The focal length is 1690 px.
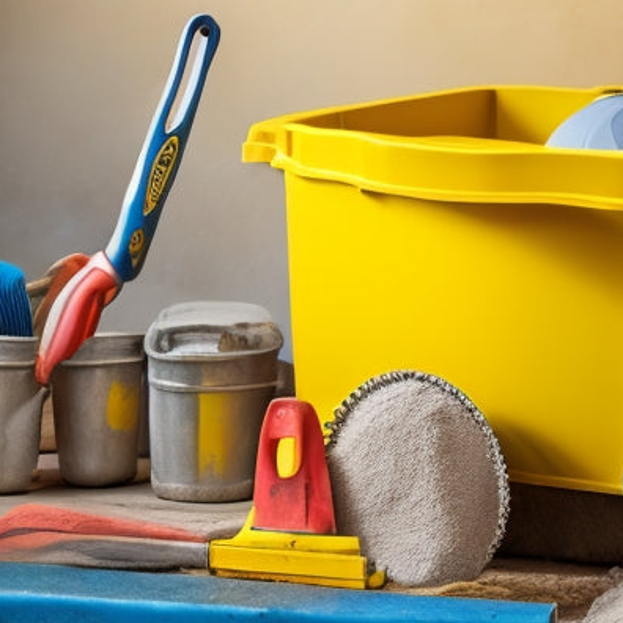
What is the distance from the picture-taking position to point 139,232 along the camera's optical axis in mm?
2949

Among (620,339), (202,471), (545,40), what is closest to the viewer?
(620,339)

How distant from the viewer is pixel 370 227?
8.47 feet

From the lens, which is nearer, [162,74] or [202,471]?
[202,471]

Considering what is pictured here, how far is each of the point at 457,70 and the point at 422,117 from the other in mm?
610

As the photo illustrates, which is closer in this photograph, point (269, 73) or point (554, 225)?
point (554, 225)

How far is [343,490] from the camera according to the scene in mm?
2459

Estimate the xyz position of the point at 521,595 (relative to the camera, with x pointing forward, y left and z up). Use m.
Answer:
(2.39, -0.29, -0.40)

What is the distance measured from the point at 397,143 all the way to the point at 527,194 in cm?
22

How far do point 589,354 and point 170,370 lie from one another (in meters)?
0.81

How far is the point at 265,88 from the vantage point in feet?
12.4

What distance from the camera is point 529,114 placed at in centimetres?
328

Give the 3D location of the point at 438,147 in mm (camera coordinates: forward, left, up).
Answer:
(2399, -180, 234)

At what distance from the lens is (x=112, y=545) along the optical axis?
2.41 metres

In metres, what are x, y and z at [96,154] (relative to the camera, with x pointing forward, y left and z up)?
(3.86, 0.49, 0.36)

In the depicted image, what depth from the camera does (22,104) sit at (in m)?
3.85

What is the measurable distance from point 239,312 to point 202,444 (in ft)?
0.83

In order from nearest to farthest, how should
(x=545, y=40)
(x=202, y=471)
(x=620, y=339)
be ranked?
(x=620, y=339) → (x=202, y=471) → (x=545, y=40)

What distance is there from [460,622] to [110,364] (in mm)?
1081

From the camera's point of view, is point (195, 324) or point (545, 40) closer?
point (195, 324)

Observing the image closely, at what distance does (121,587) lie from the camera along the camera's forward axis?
2183 mm

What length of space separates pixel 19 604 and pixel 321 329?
0.76m

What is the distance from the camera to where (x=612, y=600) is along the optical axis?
236cm
